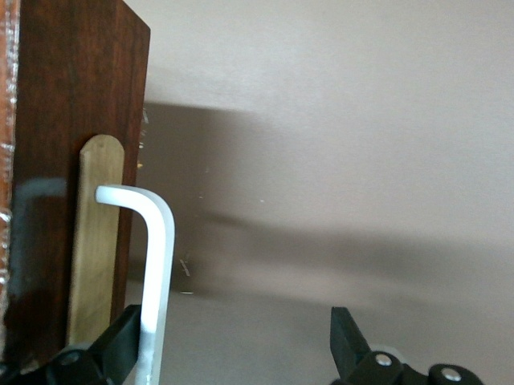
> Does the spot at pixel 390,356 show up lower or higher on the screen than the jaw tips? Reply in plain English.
The spot at pixel 390,356 is lower in the photo.
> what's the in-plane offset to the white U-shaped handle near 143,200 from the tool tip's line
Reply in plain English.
In its own frame, the gripper should go toward the white U-shaped handle near 143,200 by 0.038 m left and 0.063 m up.
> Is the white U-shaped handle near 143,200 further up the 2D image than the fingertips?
Yes.
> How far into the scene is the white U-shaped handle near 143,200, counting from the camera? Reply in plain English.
The camera sees the white U-shaped handle near 143,200 at a depth of 0.129 m.
